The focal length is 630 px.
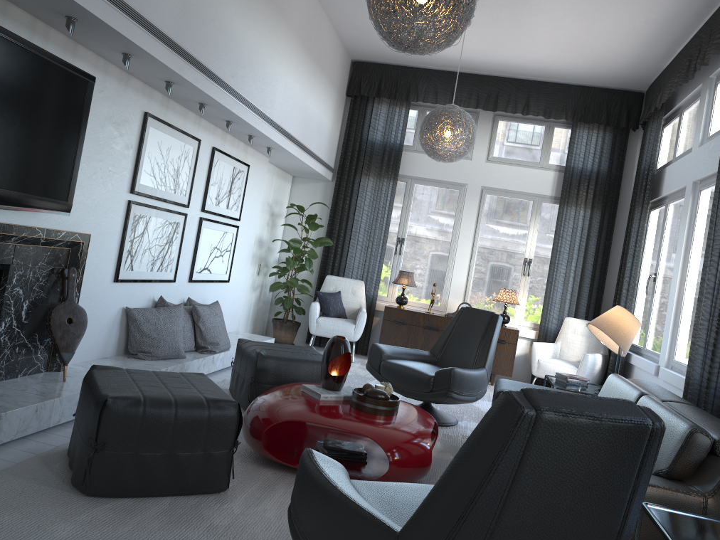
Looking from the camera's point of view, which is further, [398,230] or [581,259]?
[398,230]

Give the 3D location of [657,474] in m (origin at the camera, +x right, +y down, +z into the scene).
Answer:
(1.14, 0.78, 2.44)

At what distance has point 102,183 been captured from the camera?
3.64m

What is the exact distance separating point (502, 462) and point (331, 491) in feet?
1.81

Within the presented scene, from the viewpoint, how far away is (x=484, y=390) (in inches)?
175

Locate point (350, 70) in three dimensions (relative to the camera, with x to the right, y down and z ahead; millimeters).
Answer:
(-111, -2317, 7218)

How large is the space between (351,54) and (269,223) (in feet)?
6.95

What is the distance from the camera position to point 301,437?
349 cm

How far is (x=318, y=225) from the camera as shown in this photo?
261 inches

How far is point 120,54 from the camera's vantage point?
3.30 meters

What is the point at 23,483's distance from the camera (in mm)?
2362

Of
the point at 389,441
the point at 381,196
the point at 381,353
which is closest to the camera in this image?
the point at 389,441

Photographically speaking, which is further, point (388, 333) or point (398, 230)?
point (398, 230)

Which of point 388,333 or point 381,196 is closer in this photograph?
point 388,333

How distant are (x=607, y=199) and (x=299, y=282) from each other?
352cm

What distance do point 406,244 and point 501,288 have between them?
1221 millimetres

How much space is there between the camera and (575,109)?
21.9ft

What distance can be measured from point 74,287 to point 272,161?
332 cm

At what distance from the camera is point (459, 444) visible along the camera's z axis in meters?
3.98

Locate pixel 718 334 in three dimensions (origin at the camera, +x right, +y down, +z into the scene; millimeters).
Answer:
(2073, 373, 3660)

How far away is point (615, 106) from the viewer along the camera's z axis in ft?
21.7

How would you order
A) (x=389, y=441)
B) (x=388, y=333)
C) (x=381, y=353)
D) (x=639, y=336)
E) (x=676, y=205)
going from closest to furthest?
(x=389, y=441) < (x=381, y=353) < (x=676, y=205) < (x=639, y=336) < (x=388, y=333)

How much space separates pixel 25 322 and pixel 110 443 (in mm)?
1197
